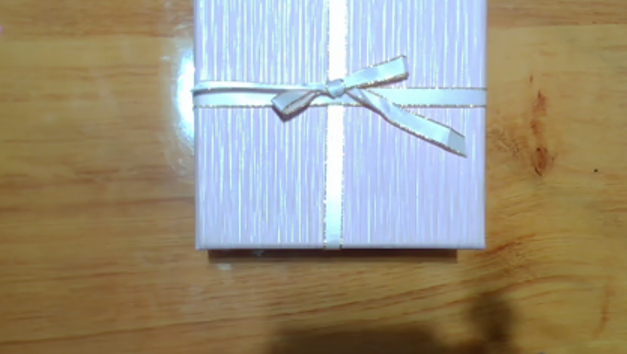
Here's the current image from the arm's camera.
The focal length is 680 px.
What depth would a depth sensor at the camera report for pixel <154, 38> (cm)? roughly 42.3cm
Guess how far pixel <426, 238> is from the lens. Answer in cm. roughly 35.3cm
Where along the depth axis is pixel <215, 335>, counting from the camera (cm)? roughly 42.0cm
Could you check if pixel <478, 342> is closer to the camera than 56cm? yes
